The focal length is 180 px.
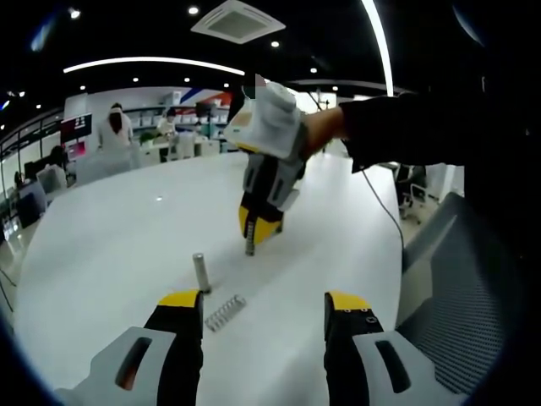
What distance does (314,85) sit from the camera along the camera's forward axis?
4.060m

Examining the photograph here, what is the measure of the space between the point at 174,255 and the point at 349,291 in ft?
0.862

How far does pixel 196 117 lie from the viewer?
12.251 feet

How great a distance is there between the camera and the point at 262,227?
238mm

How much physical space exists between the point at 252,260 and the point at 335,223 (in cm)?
21.9

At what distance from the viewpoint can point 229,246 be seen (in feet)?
0.939

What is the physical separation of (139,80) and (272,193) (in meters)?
5.185

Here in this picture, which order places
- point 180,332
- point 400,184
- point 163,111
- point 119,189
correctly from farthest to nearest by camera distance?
point 163,111 → point 400,184 → point 119,189 → point 180,332

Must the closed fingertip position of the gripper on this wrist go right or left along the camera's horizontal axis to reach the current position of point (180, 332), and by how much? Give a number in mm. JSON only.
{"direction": "left", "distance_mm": 44}

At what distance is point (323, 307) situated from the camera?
184mm

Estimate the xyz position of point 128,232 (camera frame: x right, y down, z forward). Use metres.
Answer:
(-0.288, 0.047, 0.284)

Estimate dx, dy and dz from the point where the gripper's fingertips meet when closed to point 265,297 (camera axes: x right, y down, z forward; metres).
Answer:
(-0.006, 0.047, 0.083)

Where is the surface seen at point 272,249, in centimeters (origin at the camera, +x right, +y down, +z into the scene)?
(0.8, 6.6, 28.8)

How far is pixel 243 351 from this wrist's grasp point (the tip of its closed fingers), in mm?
82

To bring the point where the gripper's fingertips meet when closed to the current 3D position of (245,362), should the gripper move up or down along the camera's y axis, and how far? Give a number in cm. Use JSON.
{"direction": "down", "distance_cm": 8.2}

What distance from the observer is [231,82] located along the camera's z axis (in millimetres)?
4118

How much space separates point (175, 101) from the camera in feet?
11.774

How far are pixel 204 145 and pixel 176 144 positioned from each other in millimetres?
568

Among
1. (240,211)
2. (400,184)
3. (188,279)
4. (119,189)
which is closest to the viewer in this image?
(188,279)

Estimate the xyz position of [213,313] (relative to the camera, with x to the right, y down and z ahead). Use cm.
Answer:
(-6.0, 11.5, 16.8)

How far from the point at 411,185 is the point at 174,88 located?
5.803 metres

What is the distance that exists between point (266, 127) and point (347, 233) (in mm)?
284

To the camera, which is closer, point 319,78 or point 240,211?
point 240,211

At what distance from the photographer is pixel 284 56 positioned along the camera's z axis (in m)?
2.942

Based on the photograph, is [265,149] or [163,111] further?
[163,111]

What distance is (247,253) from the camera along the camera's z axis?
271 mm

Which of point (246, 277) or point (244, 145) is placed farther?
point (246, 277)
